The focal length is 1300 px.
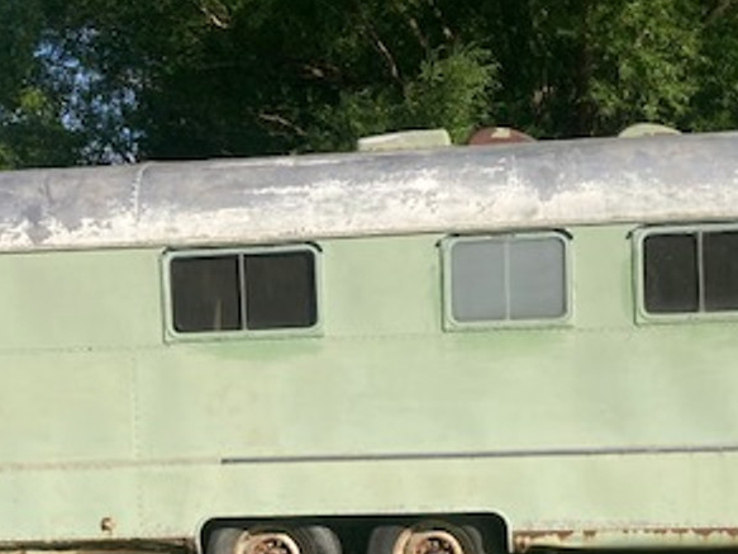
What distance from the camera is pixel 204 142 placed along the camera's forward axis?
15.4 metres

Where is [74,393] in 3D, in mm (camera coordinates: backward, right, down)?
(-7174, -1656, 651)

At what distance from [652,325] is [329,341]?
1.73 metres

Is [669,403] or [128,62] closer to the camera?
[669,403]

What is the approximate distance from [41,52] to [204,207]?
8693 mm

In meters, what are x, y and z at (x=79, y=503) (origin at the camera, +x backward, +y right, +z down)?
(-7.15, -1.63, 1.27)

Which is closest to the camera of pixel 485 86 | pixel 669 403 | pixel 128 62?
pixel 669 403

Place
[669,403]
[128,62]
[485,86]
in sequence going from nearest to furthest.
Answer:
[669,403]
[485,86]
[128,62]

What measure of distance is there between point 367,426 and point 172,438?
109 centimetres

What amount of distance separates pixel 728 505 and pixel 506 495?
116 centimetres

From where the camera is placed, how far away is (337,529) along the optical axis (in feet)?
24.1

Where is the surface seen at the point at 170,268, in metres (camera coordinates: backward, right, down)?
(-7.16, -1.10, -0.05)

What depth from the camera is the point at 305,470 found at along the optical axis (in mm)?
7137

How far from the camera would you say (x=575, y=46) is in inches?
467

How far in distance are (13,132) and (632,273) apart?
34.7 feet

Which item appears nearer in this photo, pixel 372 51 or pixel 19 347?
pixel 19 347

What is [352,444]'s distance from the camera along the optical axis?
7133 mm

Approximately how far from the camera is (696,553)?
856 centimetres

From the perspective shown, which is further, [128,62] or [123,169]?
[128,62]

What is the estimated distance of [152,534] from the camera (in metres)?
7.13

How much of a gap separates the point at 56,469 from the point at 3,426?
0.39 meters

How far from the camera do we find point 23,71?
14438mm

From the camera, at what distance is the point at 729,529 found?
7.05 meters
